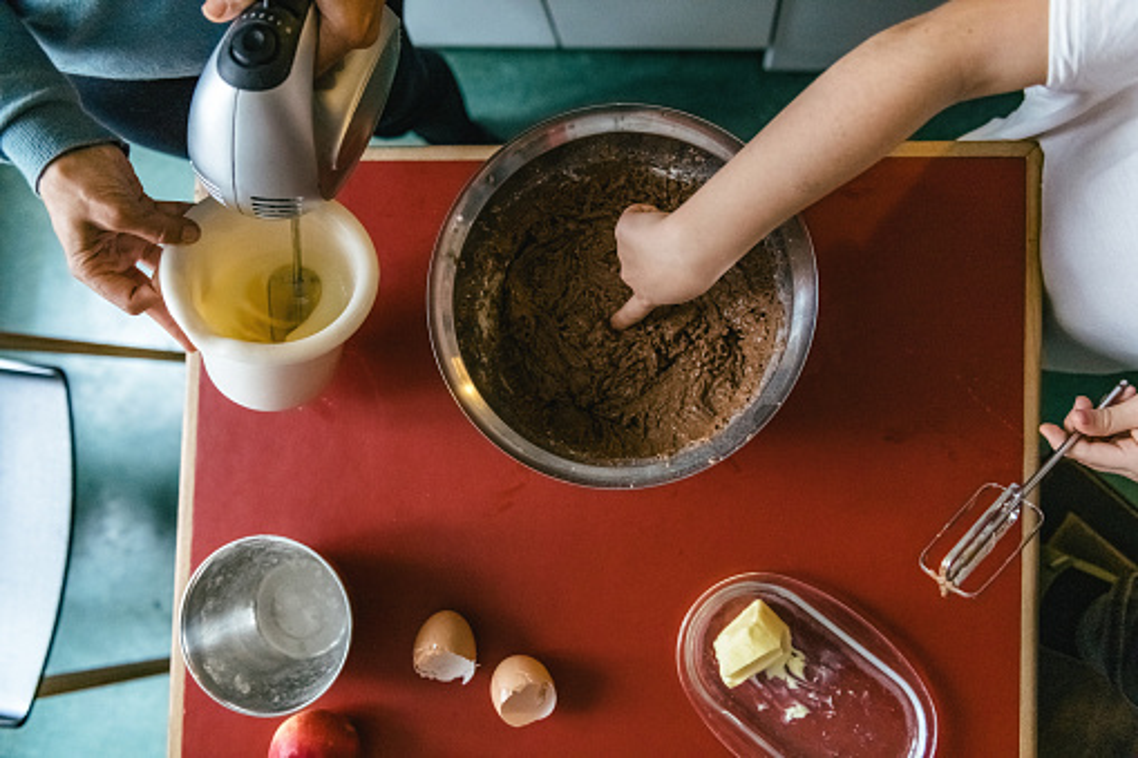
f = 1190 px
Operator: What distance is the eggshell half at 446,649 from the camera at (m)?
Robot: Approximately 0.855m
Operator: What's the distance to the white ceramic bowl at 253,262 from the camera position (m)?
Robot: Approximately 0.833m
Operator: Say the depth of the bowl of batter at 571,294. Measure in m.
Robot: Approximately 0.868m
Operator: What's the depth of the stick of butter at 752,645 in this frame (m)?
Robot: Approximately 0.860m
